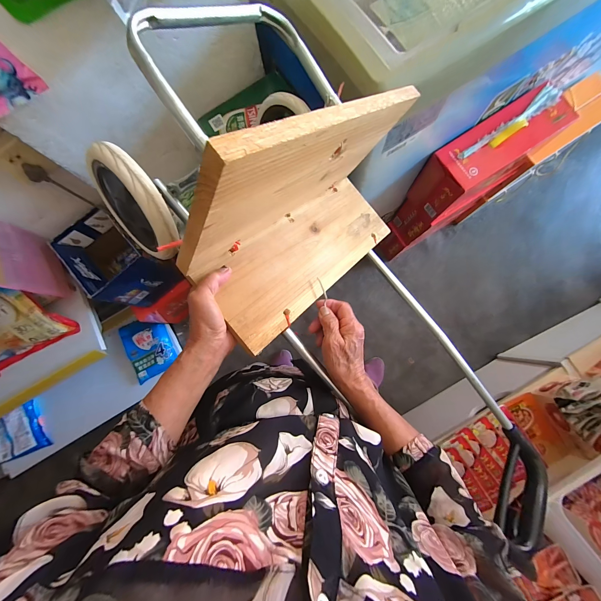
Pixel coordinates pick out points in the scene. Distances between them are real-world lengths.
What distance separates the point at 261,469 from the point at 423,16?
2.010 feet

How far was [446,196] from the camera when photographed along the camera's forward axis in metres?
0.698

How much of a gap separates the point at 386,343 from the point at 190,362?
3.338ft

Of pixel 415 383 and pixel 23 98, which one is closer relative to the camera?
pixel 23 98

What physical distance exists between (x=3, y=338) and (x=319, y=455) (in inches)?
37.81

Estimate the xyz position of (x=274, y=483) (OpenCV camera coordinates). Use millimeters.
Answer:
(-20, 146, 215)

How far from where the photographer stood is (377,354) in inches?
46.86

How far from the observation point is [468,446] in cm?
78.2

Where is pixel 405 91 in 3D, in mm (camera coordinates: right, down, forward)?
(133, -266, 342)

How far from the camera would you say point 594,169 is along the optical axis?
121.9 cm

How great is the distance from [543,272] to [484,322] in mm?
339

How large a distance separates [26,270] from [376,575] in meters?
0.967

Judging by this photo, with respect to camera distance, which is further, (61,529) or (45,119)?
(45,119)

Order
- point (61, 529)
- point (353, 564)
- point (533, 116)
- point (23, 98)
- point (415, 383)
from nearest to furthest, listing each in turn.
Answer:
point (353, 564) < point (61, 529) < point (23, 98) < point (533, 116) < point (415, 383)

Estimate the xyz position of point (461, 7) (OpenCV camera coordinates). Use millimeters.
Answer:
(236, -429, 394)

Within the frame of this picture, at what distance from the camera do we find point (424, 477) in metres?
0.304

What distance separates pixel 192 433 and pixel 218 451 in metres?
0.137

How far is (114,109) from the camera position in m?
0.496

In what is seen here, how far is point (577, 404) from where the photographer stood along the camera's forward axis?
27.36 inches

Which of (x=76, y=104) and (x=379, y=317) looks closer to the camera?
(x=76, y=104)

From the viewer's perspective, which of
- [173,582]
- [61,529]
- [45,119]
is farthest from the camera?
[45,119]

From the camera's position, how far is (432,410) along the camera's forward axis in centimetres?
115.2

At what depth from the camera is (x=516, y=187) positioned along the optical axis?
119.6 cm
